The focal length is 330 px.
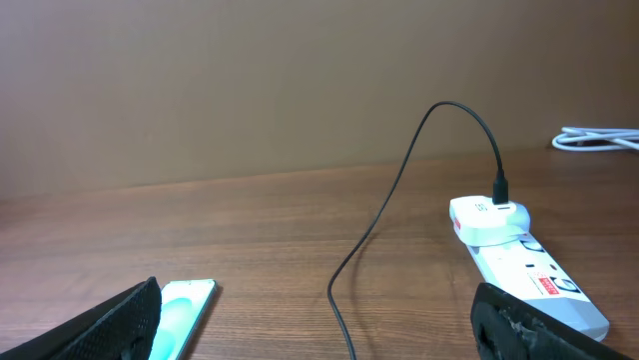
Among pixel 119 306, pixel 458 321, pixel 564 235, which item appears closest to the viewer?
pixel 119 306

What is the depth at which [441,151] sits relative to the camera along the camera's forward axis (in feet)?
1.953

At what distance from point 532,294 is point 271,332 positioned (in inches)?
9.31

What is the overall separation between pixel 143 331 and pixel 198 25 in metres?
0.576

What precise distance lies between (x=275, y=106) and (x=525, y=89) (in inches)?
16.85

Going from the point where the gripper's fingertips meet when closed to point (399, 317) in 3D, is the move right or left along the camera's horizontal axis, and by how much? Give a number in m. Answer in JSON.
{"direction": "right", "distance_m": 0.079}

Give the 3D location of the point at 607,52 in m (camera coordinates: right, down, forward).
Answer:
(0.446, -0.194, 0.491)

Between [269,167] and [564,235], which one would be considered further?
[269,167]

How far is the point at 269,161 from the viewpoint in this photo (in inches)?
25.63

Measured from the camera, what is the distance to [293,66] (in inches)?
22.13

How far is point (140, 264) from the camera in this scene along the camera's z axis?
0.448m

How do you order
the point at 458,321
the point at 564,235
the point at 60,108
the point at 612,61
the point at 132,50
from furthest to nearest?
the point at 60,108
the point at 132,50
the point at 612,61
the point at 564,235
the point at 458,321

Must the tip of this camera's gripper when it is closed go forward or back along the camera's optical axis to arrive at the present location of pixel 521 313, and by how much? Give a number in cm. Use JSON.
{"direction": "back", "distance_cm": 2.2}

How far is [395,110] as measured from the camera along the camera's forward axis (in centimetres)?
57.4

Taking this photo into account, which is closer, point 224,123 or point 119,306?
point 119,306

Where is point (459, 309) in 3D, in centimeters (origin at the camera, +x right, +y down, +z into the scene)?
(13.4, 12.1, 30.1)

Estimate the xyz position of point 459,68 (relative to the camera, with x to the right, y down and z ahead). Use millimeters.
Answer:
(236, -182, 530)

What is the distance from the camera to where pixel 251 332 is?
315mm

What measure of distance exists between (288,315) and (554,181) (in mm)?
423

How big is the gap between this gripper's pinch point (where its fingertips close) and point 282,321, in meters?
0.252

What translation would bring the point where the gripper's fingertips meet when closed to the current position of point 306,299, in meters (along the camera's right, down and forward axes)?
(-0.011, 0.092, 0.247)

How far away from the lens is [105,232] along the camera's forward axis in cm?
54.7

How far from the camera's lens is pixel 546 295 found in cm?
27.0

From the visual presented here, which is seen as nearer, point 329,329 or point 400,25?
point 329,329

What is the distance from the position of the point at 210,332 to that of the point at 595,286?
14.63 inches

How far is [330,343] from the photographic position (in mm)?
290

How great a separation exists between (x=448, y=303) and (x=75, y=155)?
30.99 inches
